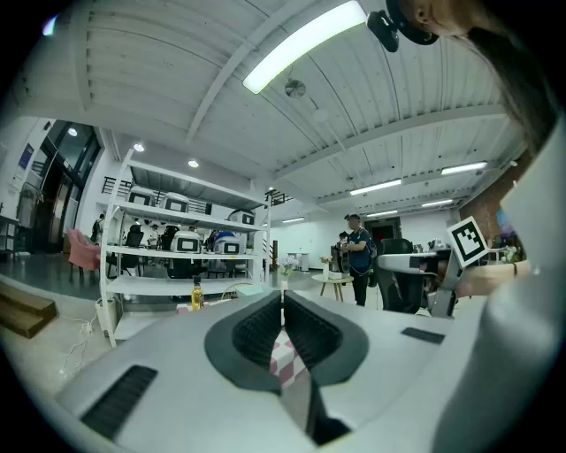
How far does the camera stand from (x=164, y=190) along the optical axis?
149.3cm

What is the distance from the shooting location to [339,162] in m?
2.547

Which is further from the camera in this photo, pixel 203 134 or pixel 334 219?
pixel 334 219

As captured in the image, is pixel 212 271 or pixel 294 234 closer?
pixel 212 271

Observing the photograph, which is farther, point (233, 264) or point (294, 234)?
point (294, 234)

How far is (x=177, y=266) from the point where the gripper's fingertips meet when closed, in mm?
2238

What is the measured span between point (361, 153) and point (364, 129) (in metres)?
0.595

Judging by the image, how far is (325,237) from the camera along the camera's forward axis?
502.0cm

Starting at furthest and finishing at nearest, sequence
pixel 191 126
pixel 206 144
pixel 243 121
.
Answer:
pixel 206 144 > pixel 243 121 > pixel 191 126

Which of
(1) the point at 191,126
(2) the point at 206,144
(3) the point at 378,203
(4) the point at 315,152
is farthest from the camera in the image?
(3) the point at 378,203

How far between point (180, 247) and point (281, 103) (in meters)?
2.135

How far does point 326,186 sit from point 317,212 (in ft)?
6.089

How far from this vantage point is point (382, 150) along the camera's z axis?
2.016 meters

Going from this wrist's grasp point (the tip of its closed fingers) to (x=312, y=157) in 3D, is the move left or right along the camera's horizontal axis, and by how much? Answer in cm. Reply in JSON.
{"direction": "right", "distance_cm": 57.1}

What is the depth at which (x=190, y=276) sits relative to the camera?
5.767 feet

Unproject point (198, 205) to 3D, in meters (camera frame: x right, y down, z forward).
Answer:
(-4.238, -1.055, 6.100)

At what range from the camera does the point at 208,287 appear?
1.422m

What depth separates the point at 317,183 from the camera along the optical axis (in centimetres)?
346.1

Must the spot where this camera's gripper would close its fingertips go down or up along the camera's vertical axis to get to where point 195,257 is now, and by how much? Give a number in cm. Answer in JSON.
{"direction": "down", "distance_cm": 28.2}

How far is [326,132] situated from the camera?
183.5 centimetres

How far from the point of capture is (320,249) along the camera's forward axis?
5048 millimetres

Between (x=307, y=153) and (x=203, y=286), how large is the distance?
2.758 meters

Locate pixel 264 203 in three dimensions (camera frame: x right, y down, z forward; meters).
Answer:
(-0.272, -0.370, 2.077)

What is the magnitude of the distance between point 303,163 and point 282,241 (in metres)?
3.920

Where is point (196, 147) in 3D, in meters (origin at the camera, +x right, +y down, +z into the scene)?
(-1.435, -1.335, 1.830)

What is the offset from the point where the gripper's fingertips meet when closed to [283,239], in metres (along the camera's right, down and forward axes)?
(0.052, 0.518, 5.755)

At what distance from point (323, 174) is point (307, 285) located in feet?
9.342
